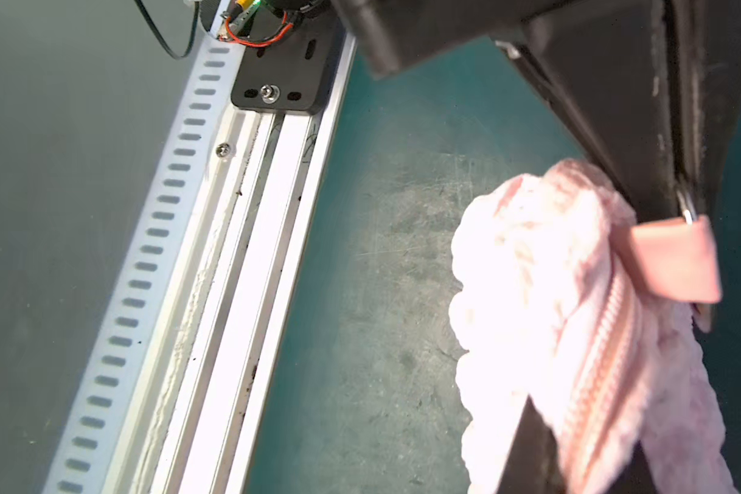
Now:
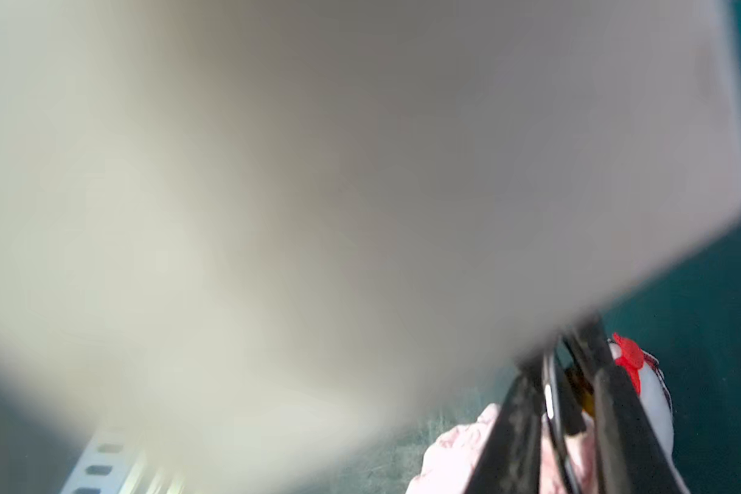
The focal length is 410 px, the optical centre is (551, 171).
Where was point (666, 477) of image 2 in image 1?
on the gripper
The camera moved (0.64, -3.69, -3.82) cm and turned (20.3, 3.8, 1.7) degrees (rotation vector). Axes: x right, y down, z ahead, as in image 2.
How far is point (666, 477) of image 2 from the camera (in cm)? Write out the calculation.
Same point in image 1: it moves with the camera, so can't triangulate
Estimated depth ≈ 6.5 cm
